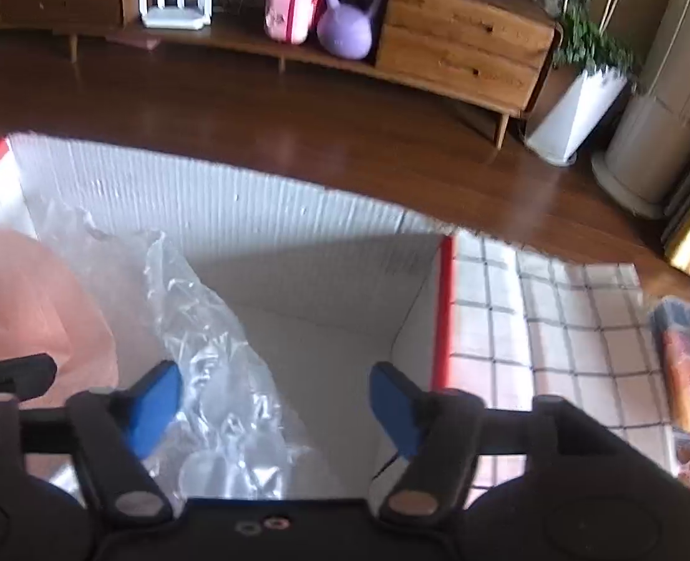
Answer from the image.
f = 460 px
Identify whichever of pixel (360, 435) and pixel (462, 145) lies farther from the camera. Pixel (462, 145).
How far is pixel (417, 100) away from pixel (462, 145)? About 0.26 metres.
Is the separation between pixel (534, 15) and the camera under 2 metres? Yes.
